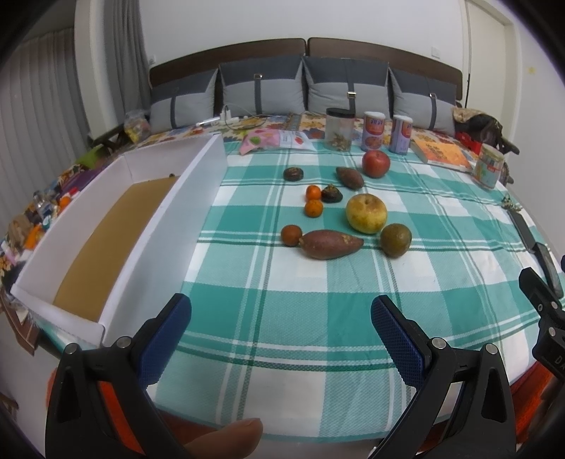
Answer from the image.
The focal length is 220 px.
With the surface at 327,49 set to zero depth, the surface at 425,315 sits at -32.9 inches.
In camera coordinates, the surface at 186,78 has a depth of 46.6 inches.
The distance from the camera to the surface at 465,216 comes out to 13.6 inches.
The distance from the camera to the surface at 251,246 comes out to 12.9 inches.
